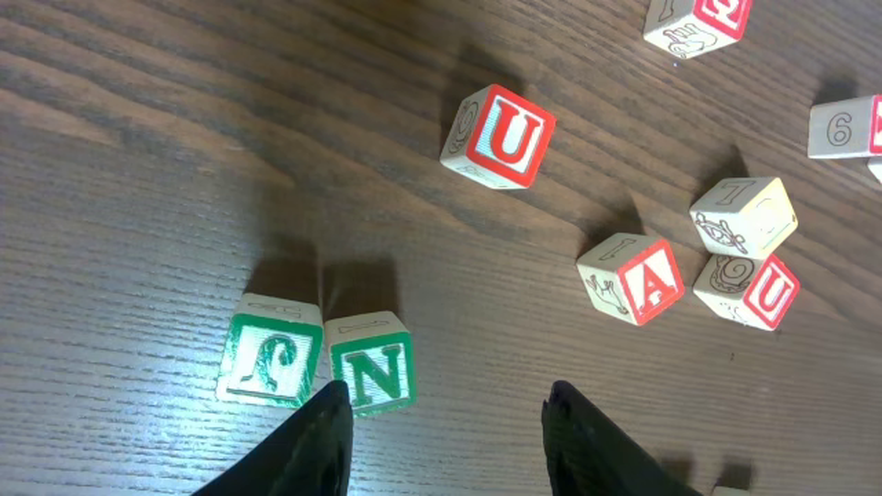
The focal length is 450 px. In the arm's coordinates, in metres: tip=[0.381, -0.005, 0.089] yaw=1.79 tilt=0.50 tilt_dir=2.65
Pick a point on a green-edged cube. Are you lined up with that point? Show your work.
Green-edged cube: pixel (368, 338)
Spot straight below the gripper: (372, 321)
Offset right in the picture ≈ -0.003 m
Offset up in the picture ≈ -0.004 m
Picture right, in the arm's axes = (cos(yaw), sin(yaw)) = (cos(1.79), sin(1.79)) = (-0.217, 0.976)
Picture up, in the arm's axes = (-sin(yaw), cos(yaw)) = (-0.976, -0.217)
Move = offset right × picture right + offset up × picture up = -0.003 × (-0.217, 0.976) + (-0.004) × (-0.976, -0.217) = (0.005, -0.002) m
New position = tip + move = (0.381, -0.005) + (0.005, -0.002) = (0.386, -0.007) m
Distance to move = √(0.005² + (-0.002)²) = 0.005 m
Lined up (within 0.02 m)? 0.005 < 0.02, so yes
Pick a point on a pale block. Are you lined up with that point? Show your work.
Pale block: pixel (846, 121)
Spot straight below the gripper: (372, 321)
Offset right in the picture ≈ 0.257 m
Offset up in the picture ≈ 0.092 m
Picture right, in the arm's axes = (cos(yaw), sin(yaw)) = (cos(1.79), sin(1.79)) = (-0.217, 0.976)
Picture up, in the arm's axes = (-sin(yaw), cos(yaw)) = (-0.976, -0.217)
Move = offset right × picture right + offset up × picture up = 0.257 × (-0.217, 0.976) + 0.092 × (-0.976, -0.217) = (-0.146, 0.231) m
New position = tip + move = (0.381, -0.005) + (-0.146, 0.231) = (0.235, 0.226) m
Distance to move = √((-0.146)² + 0.231²) = 0.273 m
Lined up (within 0.02 m)? 0.273 ≥ 0.02, so no
